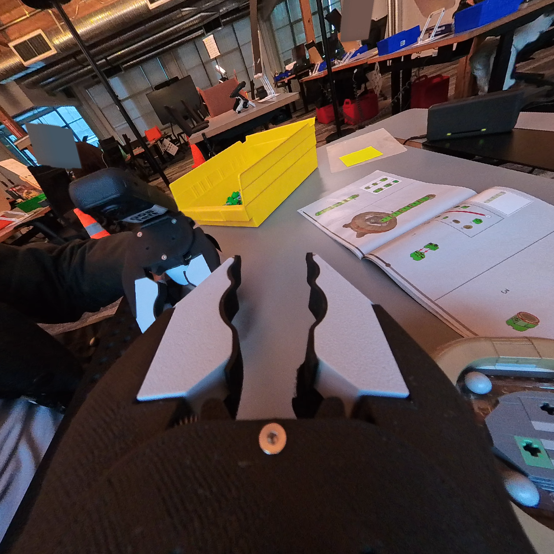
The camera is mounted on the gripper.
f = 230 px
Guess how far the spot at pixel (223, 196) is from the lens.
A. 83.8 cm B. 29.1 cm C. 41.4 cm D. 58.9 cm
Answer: D.
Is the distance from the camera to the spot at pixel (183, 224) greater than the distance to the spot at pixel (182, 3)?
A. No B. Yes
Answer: A.
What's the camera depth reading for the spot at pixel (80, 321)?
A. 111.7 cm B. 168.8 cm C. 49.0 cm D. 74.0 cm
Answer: C.
